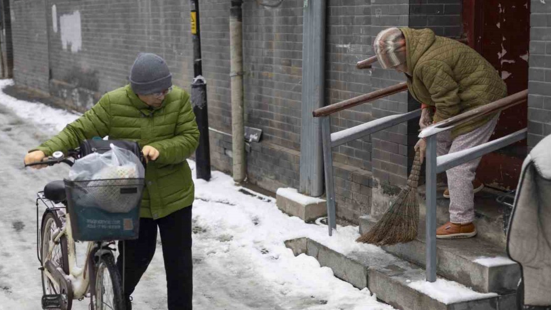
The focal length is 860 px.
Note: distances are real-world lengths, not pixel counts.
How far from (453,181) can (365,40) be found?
2093mm

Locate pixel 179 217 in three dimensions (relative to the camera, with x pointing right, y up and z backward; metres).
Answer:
(-0.57, -0.37, -5.11)

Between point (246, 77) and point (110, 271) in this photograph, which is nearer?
point (110, 271)

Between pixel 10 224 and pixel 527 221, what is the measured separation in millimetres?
5496

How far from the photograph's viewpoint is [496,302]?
5241mm

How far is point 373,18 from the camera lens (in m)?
7.13

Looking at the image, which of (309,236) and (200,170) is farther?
(200,170)

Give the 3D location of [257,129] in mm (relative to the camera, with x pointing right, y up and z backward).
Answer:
(-203, 285, -9676)

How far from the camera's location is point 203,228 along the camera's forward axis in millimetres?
8017

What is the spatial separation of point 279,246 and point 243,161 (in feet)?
9.39

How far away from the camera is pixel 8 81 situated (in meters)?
25.6

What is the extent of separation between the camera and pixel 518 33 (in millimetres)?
6509

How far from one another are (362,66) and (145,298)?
2.48 metres

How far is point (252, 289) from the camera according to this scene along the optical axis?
6325 mm

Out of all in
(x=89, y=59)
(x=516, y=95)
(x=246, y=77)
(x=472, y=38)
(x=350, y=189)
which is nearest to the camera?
(x=516, y=95)

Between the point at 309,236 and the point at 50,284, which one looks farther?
the point at 309,236

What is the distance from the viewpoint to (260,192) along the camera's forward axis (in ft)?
31.1

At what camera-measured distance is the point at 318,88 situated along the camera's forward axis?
26.3ft

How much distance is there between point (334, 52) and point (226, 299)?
2.87 m

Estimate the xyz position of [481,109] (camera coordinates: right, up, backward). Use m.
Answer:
(1.26, 0.28, -5.29)

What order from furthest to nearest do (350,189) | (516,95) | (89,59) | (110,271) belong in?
(89,59), (350,189), (516,95), (110,271)

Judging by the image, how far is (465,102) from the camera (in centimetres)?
574

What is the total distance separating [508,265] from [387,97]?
2130 mm
